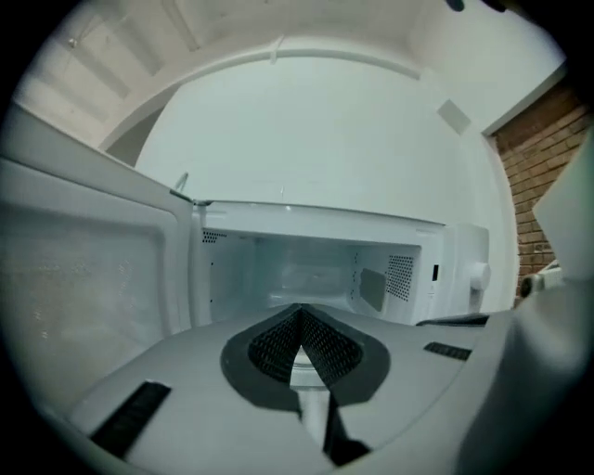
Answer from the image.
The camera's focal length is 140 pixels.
Q1. I'm checking: the surface at <411, 194> further than 0.9 metres from the camera? Answer yes or no.
A1. no

Q2. Which one is closer to the lens, the surface at <181, 152> or the surface at <390, 198>, in this image?
A2. surface at <390, 198>

Q3. What's the straight distance from the surface at <390, 198> over to the surface at <195, 153>? Use m. Just the number.
A3. 0.967

Q4. How far away from the viewer does the surface at <177, 186> sit? Use m. Just the number.
A4. 0.555

Q5. ok so the surface at <326, 121> and the surface at <207, 226>, which one is further away from the camera in this shot
A5. surface at <326, 121>

